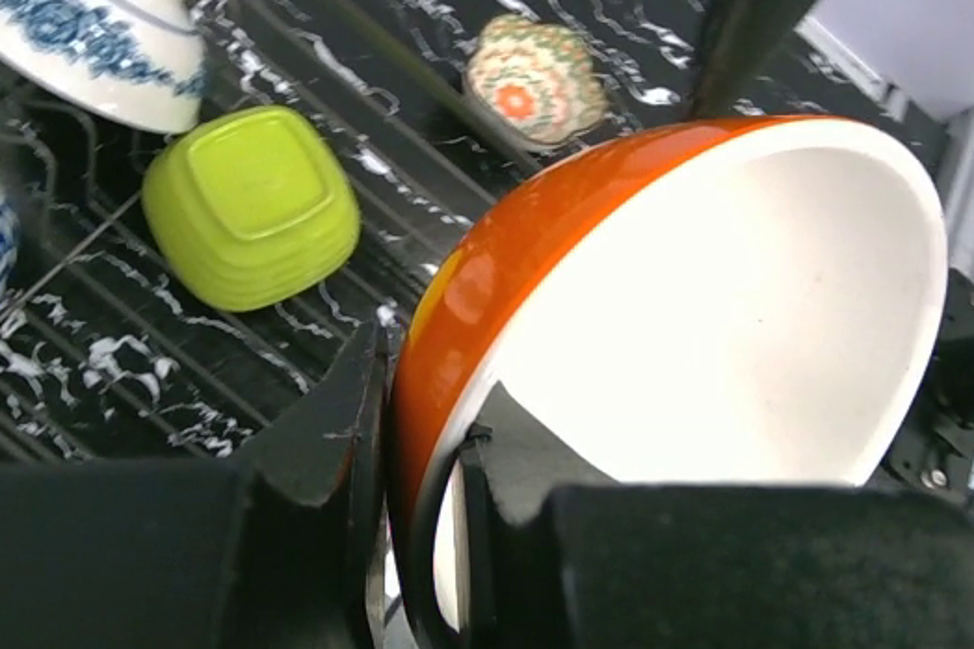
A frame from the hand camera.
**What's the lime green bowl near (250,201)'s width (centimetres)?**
9.7 cm

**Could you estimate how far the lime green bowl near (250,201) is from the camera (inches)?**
13.6 in

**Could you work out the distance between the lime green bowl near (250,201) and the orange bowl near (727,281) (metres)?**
0.243 m

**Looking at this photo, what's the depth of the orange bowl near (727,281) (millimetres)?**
160 mm

